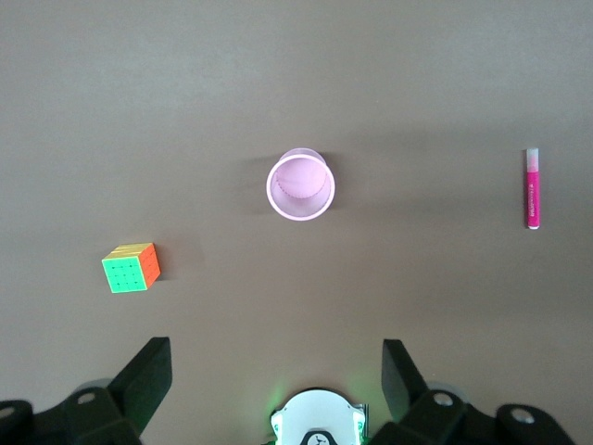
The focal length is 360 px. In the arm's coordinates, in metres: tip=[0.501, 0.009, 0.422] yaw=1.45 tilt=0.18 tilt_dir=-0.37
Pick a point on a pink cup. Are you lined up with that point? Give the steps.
Pink cup: pixel (300, 186)
Where the gripper would land: (304, 195)
Gap right in the picture ≈ -0.006 m
Gap up in the picture ≈ 0.014 m
Picture right, in the arm's axes = (cos(yaw), sin(yaw)) = (cos(1.45), sin(1.45)) = (0.121, 0.993)
Picture up, in the arm's axes = (-sin(yaw), cos(yaw)) = (-0.993, 0.121)
Move = gap right · picture right + gap up · picture up = -0.006 · (0.121, 0.993) + 0.014 · (-0.993, 0.121) = (-0.015, -0.004) m
Target = tip + move = (0.501, 0.009) + (-0.015, -0.004) = (0.486, 0.005) m
Distance to move = √((-0.015)² + (-0.004)²) = 0.016 m
Lined up (within 0.02 m)? 0.016 < 0.02, so yes
